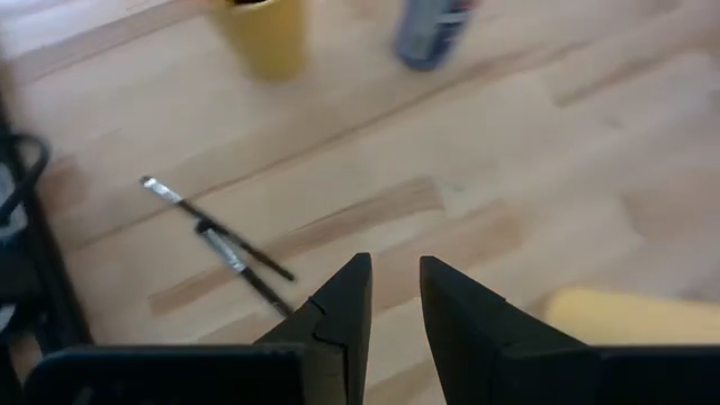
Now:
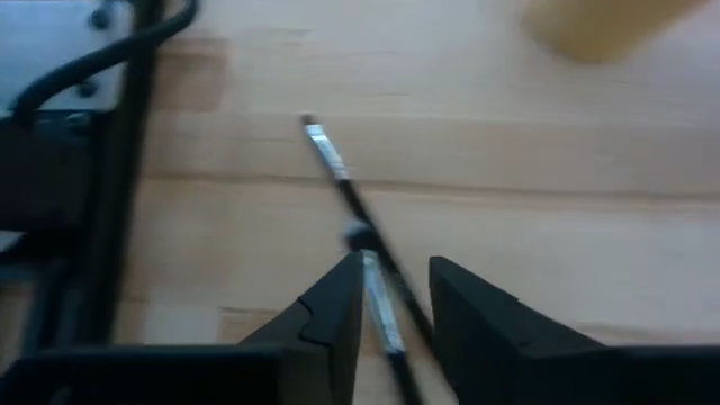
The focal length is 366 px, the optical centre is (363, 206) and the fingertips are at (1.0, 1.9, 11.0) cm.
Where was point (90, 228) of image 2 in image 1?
[49, 292]
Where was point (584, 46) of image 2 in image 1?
[278, 73]
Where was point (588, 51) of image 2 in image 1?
[284, 71]
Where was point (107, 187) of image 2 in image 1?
[46, 268]
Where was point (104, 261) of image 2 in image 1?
[66, 306]
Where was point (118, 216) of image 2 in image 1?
[61, 280]
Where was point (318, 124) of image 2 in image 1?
[151, 178]
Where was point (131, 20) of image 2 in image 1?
[11, 180]
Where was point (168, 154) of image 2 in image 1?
[71, 236]
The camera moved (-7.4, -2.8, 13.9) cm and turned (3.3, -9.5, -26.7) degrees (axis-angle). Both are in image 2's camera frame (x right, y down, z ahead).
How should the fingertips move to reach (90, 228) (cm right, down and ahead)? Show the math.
In image 1: (49, 292)
Lens distortion: small
Corrected for the turn = (49, 292) rotated by (-3.3, 9.5, 26.7) degrees = (131, 181)
Disparity in y = 181 − 228 = -47 px
Pixels from centre = 181 − 206 = -25 px
Depth = (focal length × move down − pixels from centre × move ahead) / disparity = (366 × (-2.8) − (-25) × 13.9) / (-47) = (-1024.8 − (-347.5)) / (-47) = -677.3 / (-47) = 14.4 cm
Right of the camera = (x − centre x) × depth / focal length = (90 − 363) × 14.4 / 366 = -10.7 cm
Down from the camera = (y − centre y) × depth / focal length = (228 − 206) × 14.4 / 366 = 0.9 cm
From the fingertips = (right, down, depth) − fingertips = (-10.7, 0.9, 14.4) − (1.0, 1.9, 11.0) = (-11.7, -1.0, 3.4) cm
Would closing now pinch that exact spot? no
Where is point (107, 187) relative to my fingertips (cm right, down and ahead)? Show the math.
In image 1: (46, 268)
Lens distortion: small, but there's too little parallax to triangulate reliably
Estimated depth ≈ 14.7 cm
Right of the camera = (x − centre x) × depth / focal length = (107 − 363) × 14.7 / 366 = -10.3 cm
Down from the camera = (y − centre y) × depth / focal length = (187 − 206) × 14.7 / 366 = -0.8 cm
From the fingertips = (right, down, depth) − fingertips = (-10.3, -0.8, 14.7) − (1.0, 1.9, 11.0) = (-11.3, -2.7, 3.7) cm
Would closing now pinch that exact spot? no
